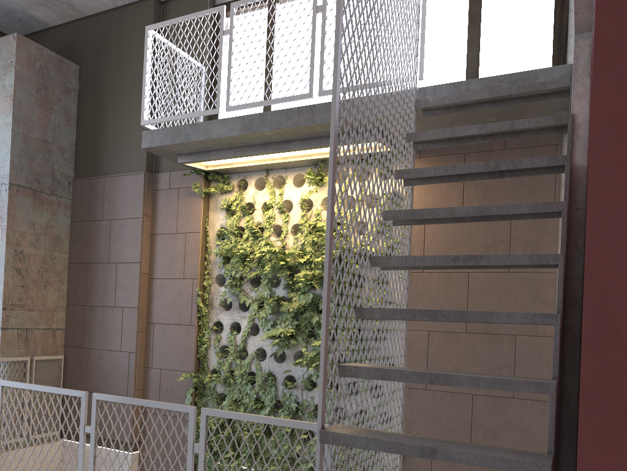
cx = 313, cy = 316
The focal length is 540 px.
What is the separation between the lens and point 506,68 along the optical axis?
458cm

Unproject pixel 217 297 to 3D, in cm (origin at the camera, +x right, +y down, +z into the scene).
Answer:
(-104, -20, 581)

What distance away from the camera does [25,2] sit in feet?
20.6

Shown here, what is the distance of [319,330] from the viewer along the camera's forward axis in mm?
5236

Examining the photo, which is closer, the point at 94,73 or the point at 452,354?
the point at 452,354

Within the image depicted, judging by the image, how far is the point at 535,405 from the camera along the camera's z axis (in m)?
4.20

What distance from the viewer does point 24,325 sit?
602 cm

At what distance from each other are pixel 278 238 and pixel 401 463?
2845 millimetres

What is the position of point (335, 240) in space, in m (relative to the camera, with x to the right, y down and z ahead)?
(0.11, -0.37, 2.61)

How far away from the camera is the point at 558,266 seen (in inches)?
107

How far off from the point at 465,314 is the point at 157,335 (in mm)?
4228

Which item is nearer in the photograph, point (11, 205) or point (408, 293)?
point (408, 293)

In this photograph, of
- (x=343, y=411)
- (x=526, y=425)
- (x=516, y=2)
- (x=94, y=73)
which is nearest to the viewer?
(x=343, y=411)

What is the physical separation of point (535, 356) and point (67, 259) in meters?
5.33

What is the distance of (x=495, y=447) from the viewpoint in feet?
7.52

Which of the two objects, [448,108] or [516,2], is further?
[516,2]

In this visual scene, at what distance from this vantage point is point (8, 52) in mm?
5874

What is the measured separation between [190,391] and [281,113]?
3.00m

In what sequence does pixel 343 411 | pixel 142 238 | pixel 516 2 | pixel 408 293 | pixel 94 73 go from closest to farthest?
pixel 343 411, pixel 408 293, pixel 516 2, pixel 142 238, pixel 94 73

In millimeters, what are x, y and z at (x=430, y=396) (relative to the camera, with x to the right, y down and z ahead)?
(998, 679, 4570)

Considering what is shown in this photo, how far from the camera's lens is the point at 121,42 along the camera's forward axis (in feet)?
20.5

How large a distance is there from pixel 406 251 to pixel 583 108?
1.31 m

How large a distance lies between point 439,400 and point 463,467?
0.57 meters
